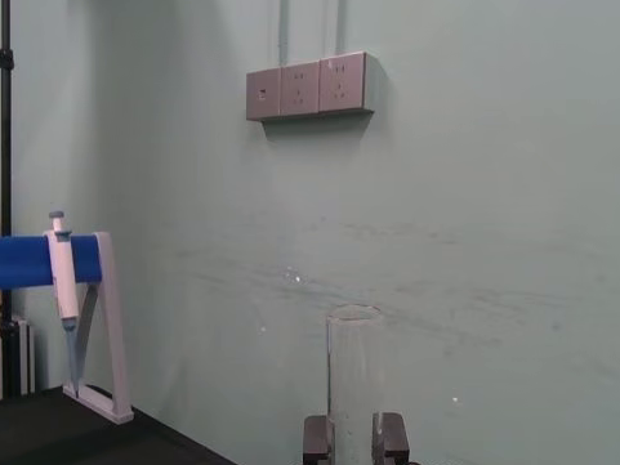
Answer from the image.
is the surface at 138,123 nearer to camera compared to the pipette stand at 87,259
No.
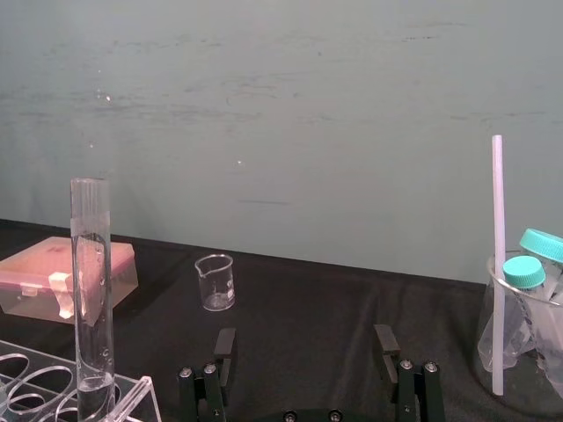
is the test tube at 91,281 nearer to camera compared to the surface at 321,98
Yes.
